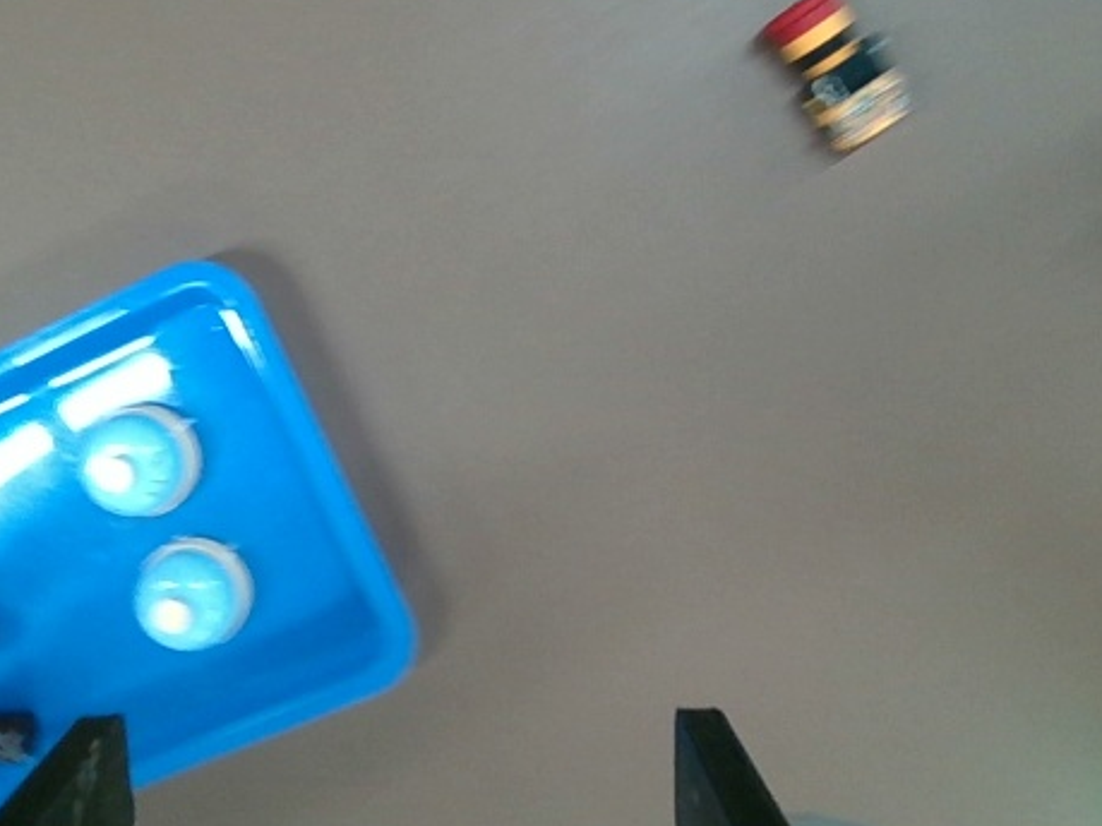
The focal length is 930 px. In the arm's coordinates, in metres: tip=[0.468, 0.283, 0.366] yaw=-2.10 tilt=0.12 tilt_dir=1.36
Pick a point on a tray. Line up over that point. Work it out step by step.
Tray: pixel (337, 507)
Spot straight below the gripper: (508, 396)
Offset right in the picture ~ -0.093 m
Offset up in the picture ~ -0.057 m
Picture right, in the arm's axes = (cos(yaw), sin(yaw)) = (cos(-2.10), sin(-2.10)) = (-0.505, -0.863)
Picture up, in the arm's axes = (-sin(yaw), cos(yaw)) = (0.863, -0.505)
Move = offset right * picture right + offset up * picture up = -0.093 * (-0.505, -0.863) + (-0.057) * (0.863, -0.505) = (-0.002, 0.109) m
Target = tip + move = (0.468, 0.283) + (-0.002, 0.109) = (0.466, 0.392) m
Length of the move = sqrt((-0.002)**2 + 0.109**2) = 0.109 m
Lined up before moving (within 0.02 m)? 0.109 >= 0.02, so no
